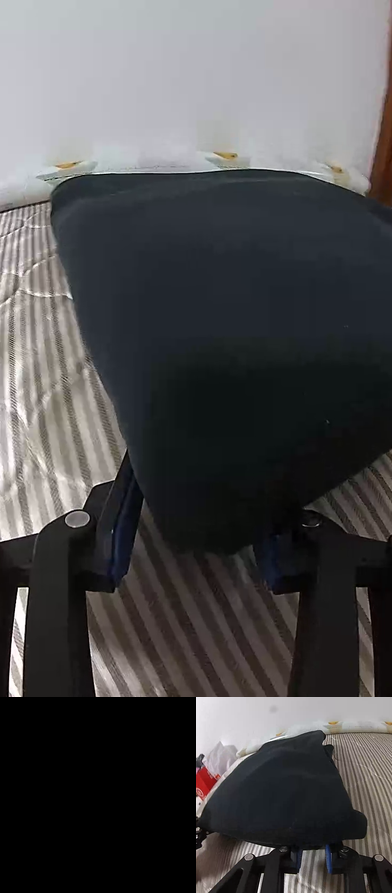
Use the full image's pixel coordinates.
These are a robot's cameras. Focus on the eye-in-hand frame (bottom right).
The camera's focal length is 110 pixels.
Which object, the spot at [300, 726] or the spot at [286, 844], has more distance to the camera?
[A] the spot at [286, 844]
[B] the spot at [300, 726]
=> B
So how far away from us is the spot at [385, 834] in this picture?
[A] 14 inches
[B] 4 inches
[C] 8 inches
[D] 26 inches
=> B
Depth of the spot at [358, 846] from the viewer? Use inches.
=> 4 inches.
Give the depth of the spot at [257, 866] relative to the camera.
[A] 3 inches
[B] 5 inches
=> A
What's the 3D distance the spot at [257, 866] to the spot at [296, 883]? Use inches.
=> 3 inches.
